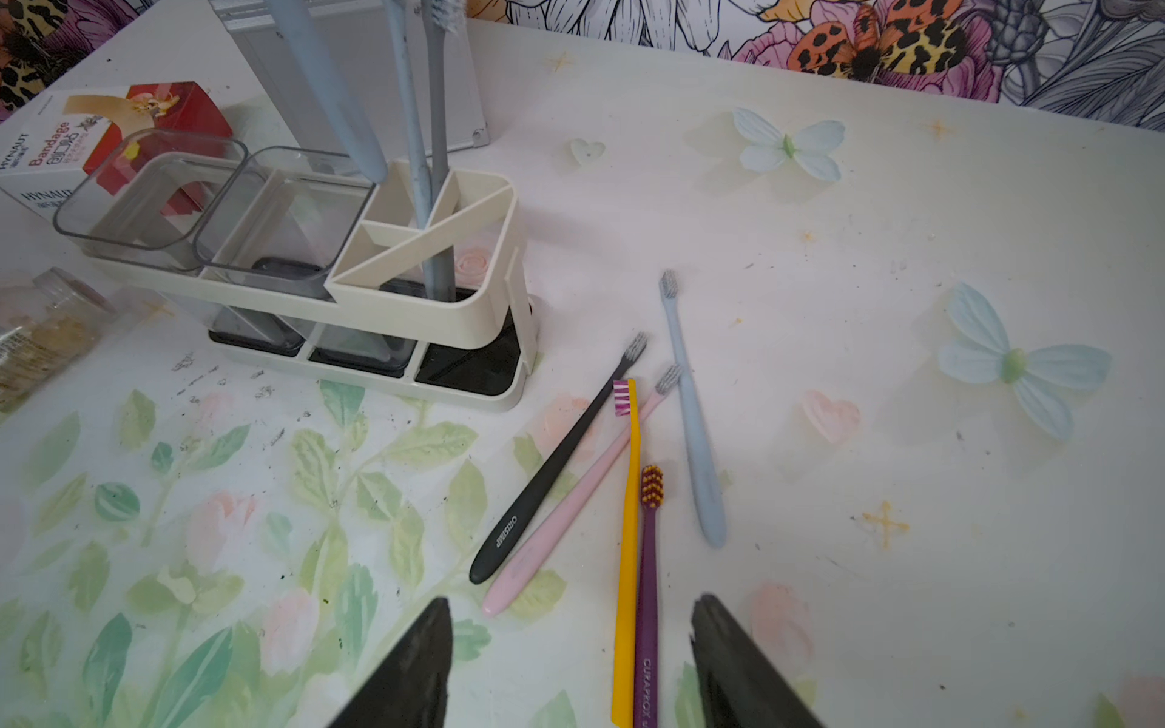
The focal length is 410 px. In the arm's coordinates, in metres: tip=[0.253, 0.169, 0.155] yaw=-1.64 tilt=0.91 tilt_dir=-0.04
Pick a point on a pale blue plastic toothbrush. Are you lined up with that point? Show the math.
Pale blue plastic toothbrush: pixel (705, 486)
Spot straight below the gripper: (581, 598)
Offset right in the image ≈ 0.076 m
Offset up in the image ≈ 0.058 m
Image right, in the arm's axes = (cos(yaw), sin(yaw)) = (cos(-1.64), sin(-1.64)) = (-0.069, -0.998)
Image up, in the arm's axes = (-sin(yaw), cos(yaw)) = (0.998, -0.069)
Move = offset right × image right + offset up × image up = 0.076 × (-0.069, -0.998) + 0.058 × (0.998, -0.069) = (0.053, -0.080) m
Goal = tip + move = (0.253, 0.169) + (0.053, -0.080) = (0.306, 0.089) m
Length of the move = √(0.053² + (-0.080)²) = 0.096 m
Lined up (within 0.02 m)? 0.096 ≥ 0.02, so no
